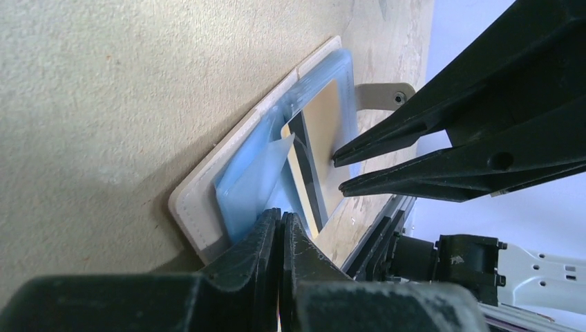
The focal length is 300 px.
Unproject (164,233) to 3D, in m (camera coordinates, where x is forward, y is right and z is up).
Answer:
(0.104, -0.046, -0.023)

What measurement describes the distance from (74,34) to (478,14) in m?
0.681

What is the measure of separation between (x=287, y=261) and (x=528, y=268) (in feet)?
1.292

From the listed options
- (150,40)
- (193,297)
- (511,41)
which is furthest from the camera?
(511,41)

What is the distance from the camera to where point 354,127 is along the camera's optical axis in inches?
8.18

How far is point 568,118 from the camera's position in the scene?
0.108 meters

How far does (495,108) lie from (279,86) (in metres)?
0.104

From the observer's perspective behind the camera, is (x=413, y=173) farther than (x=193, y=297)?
Yes

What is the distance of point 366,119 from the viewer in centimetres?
28.7

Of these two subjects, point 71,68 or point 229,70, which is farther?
point 229,70

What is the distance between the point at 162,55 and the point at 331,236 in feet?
0.662

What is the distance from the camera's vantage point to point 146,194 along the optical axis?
0.313ft

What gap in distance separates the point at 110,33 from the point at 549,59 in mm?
157

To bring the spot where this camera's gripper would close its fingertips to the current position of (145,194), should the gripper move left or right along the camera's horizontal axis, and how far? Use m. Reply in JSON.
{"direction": "left", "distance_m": 0.041}

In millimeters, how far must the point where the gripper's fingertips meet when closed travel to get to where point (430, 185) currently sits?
92

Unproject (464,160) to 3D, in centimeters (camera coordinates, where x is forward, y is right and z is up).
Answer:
(13.6, 7.7, 0.3)

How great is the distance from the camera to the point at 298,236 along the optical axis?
103mm

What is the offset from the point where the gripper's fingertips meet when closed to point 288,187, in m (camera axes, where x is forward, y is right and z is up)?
(0.010, 0.003, 0.014)

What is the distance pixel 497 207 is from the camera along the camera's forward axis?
634 millimetres

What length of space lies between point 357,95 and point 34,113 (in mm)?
192

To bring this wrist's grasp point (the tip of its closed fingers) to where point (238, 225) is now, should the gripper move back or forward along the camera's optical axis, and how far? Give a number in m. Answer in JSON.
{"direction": "back", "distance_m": 0.028}

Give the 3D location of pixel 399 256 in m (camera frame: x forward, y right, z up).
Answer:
(0.434, 0.150, -0.130)

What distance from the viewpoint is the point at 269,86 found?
145 millimetres

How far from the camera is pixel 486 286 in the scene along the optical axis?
14.10 inches

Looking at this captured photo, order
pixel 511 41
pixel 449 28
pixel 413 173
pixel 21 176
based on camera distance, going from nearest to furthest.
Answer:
pixel 21 176, pixel 511 41, pixel 413 173, pixel 449 28

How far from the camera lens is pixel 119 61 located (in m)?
0.082

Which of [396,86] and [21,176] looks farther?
[396,86]
